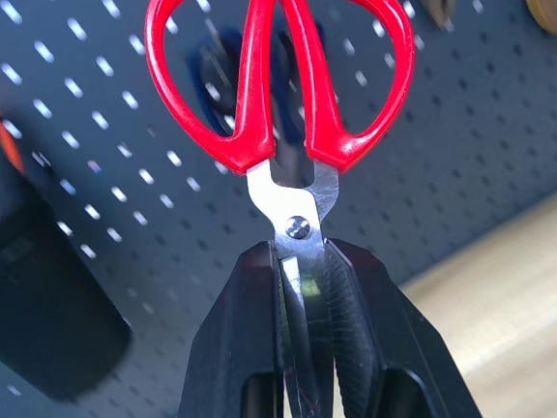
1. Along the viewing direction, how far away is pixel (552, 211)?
14.0 in
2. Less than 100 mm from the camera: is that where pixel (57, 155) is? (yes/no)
no
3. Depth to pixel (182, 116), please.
4.0 in
